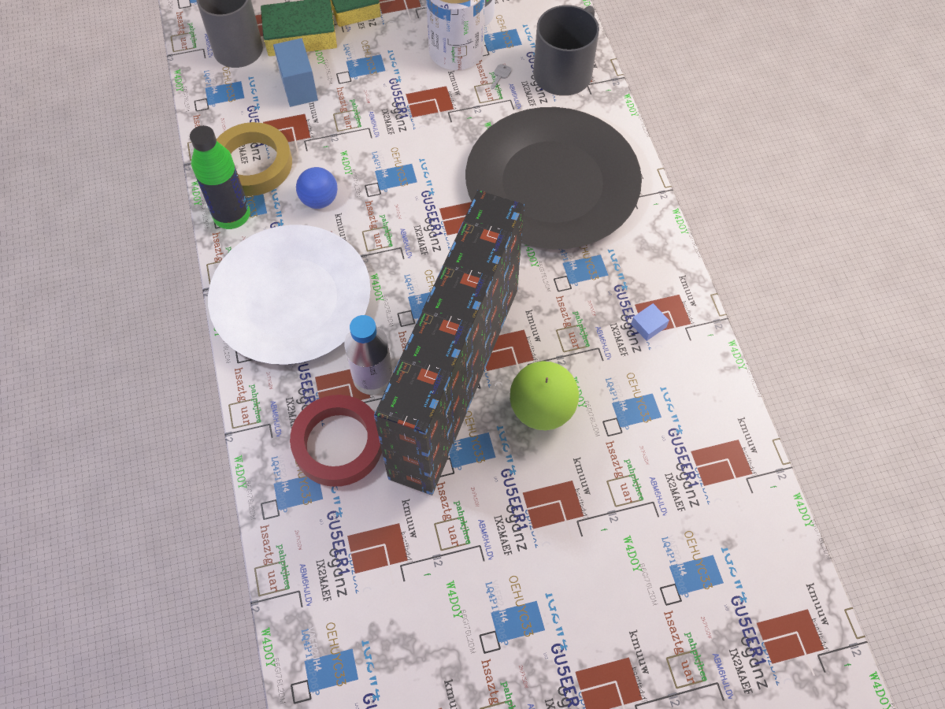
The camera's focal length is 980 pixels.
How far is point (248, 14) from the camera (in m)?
1.41
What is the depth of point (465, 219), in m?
1.11
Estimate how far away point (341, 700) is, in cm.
106.3
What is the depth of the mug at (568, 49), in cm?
140.5
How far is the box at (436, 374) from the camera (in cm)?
113.7
